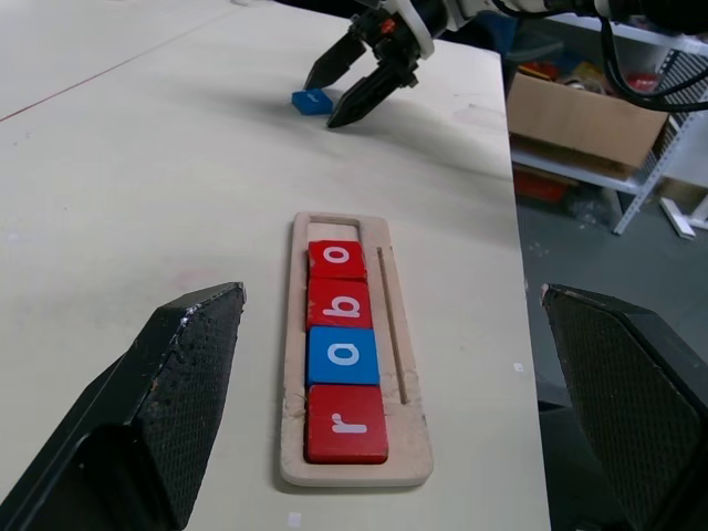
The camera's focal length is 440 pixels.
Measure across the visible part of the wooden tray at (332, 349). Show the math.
Real size ≈ 6.2 cm
Edges: (285, 349), (410, 349)
Size in pixels = 410 − 285 = 125 px
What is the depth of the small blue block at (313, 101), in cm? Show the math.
Real size ≈ 3.8 cm
Edges: (292, 101), (332, 101)
Size in pixels = 332 − 292 = 40 px
Depth = focal length × real size ÷ size in pixels = 440 × 3.8 ÷ 40 = 41.8 cm
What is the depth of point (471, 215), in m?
0.33
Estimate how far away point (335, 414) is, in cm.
18.2
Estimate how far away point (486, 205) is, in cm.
34.9
